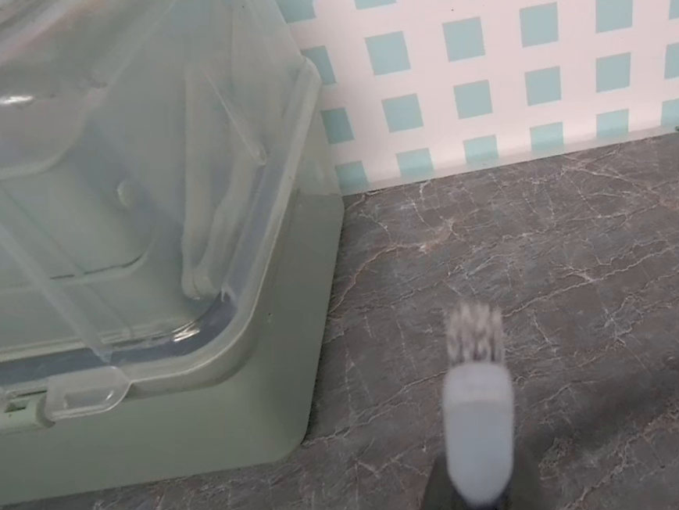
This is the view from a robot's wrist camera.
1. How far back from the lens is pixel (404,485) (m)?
Depth: 0.272 metres.
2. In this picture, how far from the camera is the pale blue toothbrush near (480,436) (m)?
I'd estimate 0.080 metres.
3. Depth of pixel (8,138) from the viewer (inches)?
Roughly 6.9 inches from the viewpoint.
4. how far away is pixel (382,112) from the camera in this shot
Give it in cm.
Somewhere near 42.8 centimetres.
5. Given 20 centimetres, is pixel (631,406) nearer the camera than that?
No
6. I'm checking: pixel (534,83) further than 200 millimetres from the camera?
Yes
